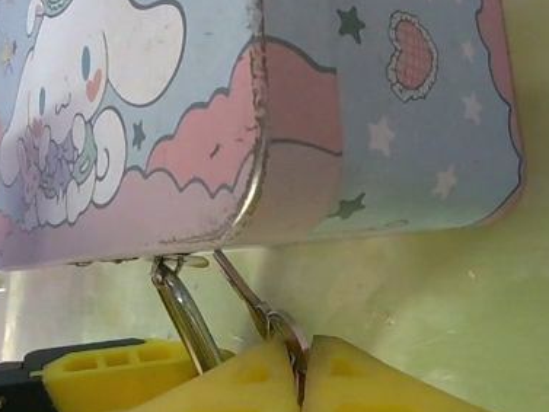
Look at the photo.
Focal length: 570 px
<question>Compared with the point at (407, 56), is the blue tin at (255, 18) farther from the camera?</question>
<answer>No.</answer>
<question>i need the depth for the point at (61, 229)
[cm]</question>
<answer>13.6 cm.</answer>
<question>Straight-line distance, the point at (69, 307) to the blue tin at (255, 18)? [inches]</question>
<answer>12.4 in.</answer>
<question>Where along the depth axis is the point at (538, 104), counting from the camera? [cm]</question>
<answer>12.1 cm.</answer>
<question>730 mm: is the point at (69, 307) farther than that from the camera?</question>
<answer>No.</answer>
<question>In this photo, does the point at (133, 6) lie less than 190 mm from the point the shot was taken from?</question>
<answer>Yes.</answer>
